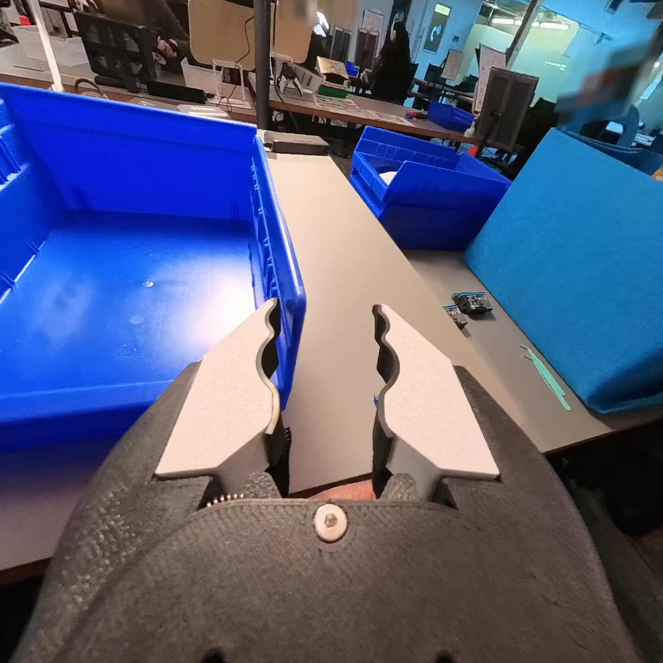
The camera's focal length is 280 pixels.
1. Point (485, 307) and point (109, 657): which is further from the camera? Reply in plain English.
Point (485, 307) sits farther back.
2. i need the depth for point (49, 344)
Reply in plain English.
Looks like 0.192 meters.
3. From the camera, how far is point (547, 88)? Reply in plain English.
About 4.731 meters from the camera.
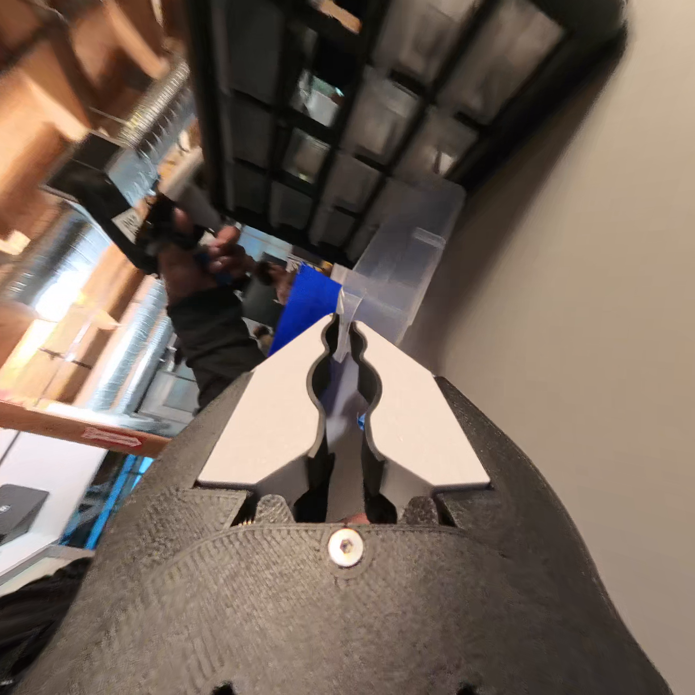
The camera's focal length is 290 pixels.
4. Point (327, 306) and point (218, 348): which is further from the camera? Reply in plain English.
Point (327, 306) sits farther back.
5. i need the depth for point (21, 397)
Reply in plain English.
Looks like 3.204 meters.
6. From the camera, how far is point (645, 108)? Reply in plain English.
About 0.115 meters from the camera.
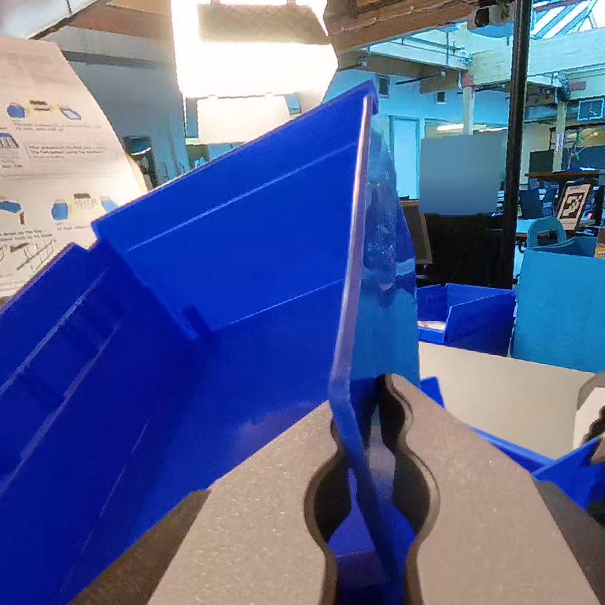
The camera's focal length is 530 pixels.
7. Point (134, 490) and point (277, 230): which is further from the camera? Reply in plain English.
Point (277, 230) sits farther back.
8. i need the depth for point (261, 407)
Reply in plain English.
Looks like 0.293 meters.
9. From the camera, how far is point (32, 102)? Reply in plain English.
About 0.944 meters from the camera.
